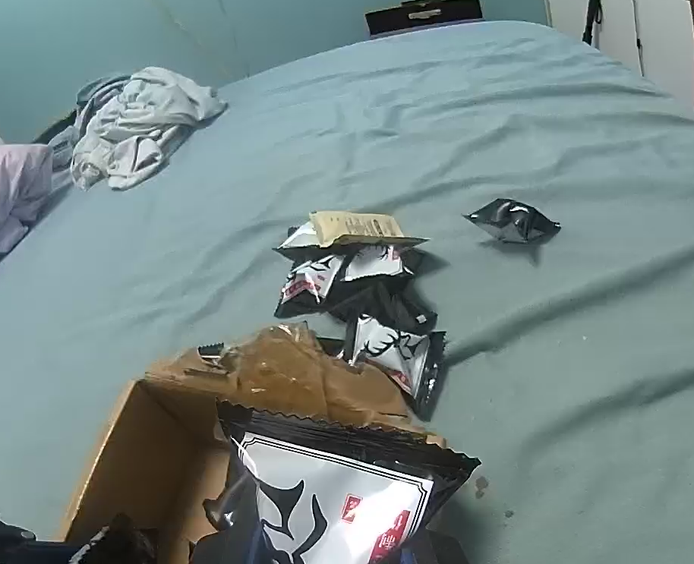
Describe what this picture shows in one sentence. A gripper holds a black-and-white packet over an open cardboard box on a bed, with more packets lying on the sheet nearby.
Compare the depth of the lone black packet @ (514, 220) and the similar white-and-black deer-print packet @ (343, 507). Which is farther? Looks like the lone black packet.
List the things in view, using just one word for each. Packets, box, bed, sheet, cloth, wall, gripper
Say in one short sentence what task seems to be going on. Small packets seem to be being moved into or out of a cardboard box.
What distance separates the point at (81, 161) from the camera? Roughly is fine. Close to 79 cm.
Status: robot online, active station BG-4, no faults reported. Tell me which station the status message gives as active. The active station is BG-4.
